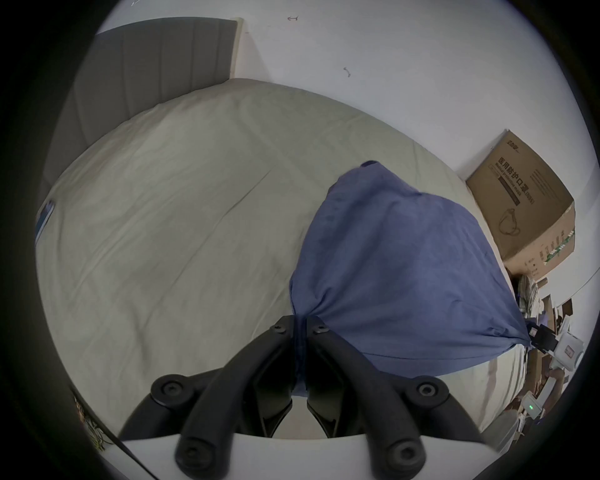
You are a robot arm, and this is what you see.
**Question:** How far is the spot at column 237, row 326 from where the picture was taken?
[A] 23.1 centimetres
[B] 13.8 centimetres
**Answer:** B

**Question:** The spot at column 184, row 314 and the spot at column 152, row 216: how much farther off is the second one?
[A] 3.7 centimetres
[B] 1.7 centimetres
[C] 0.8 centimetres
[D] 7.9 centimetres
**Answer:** A

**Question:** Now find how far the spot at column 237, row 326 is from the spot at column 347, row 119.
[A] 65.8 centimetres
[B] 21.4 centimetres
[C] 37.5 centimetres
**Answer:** A

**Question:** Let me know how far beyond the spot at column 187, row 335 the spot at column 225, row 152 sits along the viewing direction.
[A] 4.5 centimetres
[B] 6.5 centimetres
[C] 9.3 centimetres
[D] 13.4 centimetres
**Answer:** D

